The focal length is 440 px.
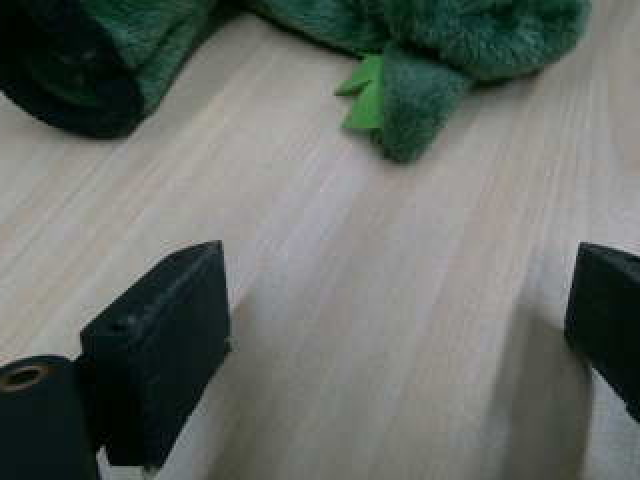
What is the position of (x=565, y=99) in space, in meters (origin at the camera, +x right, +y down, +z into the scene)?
(0.078, -0.045, 0.132)

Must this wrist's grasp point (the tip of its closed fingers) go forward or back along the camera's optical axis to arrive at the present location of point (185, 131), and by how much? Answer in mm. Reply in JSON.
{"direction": "forward", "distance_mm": 24}

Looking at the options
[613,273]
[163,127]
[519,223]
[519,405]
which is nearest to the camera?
[613,273]

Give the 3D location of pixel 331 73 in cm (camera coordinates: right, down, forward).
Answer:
(0.4, -5.5, 14.4)

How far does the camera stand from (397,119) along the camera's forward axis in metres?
0.117

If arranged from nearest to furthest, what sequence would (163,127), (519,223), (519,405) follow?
(519,405), (519,223), (163,127)

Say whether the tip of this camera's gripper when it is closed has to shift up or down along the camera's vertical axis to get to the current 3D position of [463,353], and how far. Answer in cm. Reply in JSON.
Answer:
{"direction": "down", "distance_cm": 1.9}

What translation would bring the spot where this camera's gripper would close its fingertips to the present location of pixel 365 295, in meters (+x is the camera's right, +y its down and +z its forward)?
(-0.009, 0.006, -0.006)

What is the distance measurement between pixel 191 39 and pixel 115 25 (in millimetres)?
28

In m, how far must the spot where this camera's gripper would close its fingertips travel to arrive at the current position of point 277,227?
0.034

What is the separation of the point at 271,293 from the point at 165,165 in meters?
0.052

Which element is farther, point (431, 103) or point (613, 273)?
point (431, 103)

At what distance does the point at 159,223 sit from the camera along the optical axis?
0.397 ft

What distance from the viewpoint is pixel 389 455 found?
8.9 cm

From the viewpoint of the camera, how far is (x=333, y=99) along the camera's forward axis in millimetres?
138

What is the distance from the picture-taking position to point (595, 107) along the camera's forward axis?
0.424 ft

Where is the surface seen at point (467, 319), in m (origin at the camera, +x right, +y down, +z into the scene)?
(0.035, 0.019, 0.101)

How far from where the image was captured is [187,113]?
5.48 inches

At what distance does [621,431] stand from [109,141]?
0.504 ft

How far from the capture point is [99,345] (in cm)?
6.0

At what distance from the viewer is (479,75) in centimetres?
12.1

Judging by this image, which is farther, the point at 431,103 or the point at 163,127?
the point at 163,127

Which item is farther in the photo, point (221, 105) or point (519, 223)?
point (221, 105)

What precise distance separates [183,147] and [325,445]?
9.2cm

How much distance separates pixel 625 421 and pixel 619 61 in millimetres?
118

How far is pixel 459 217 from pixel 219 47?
0.102 m

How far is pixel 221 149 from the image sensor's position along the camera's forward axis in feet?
0.432
